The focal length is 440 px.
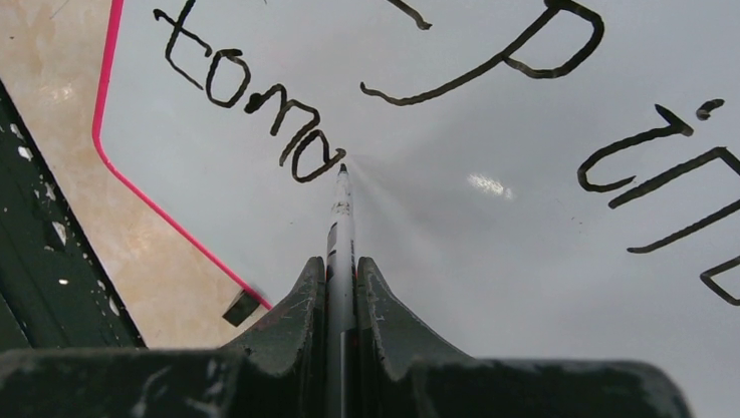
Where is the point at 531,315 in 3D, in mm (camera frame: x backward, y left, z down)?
(-204, -75, 50)

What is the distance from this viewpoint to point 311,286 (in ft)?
0.347

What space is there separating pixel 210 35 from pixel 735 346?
9.88 inches

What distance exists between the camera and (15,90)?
0.973 ft

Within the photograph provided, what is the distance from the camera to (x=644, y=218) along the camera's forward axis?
157 millimetres

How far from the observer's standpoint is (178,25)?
0.636ft

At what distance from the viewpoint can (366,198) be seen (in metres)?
0.205

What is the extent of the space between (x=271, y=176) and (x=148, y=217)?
14.2cm

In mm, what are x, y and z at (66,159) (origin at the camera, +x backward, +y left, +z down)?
(-302, 218, -35)

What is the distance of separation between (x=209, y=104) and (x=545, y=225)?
0.166 meters

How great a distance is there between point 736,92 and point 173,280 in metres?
0.324

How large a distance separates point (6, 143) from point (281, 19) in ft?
0.842

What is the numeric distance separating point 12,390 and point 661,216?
0.179 m

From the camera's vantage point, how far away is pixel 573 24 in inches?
5.21

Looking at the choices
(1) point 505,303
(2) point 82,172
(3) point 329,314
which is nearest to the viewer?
(3) point 329,314

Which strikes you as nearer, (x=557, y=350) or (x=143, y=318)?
(x=557, y=350)

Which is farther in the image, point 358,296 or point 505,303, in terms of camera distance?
point 505,303

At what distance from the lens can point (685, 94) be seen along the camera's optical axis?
13.1 centimetres

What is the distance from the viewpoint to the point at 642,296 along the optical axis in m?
0.175

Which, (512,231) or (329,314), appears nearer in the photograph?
(329,314)

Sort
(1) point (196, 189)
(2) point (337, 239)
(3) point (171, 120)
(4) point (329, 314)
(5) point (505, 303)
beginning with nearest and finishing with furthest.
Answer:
(4) point (329, 314) < (2) point (337, 239) < (5) point (505, 303) < (3) point (171, 120) < (1) point (196, 189)

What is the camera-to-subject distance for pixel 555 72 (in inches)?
5.60

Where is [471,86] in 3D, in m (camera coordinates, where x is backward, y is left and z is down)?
(-0.156, -0.036, -0.044)
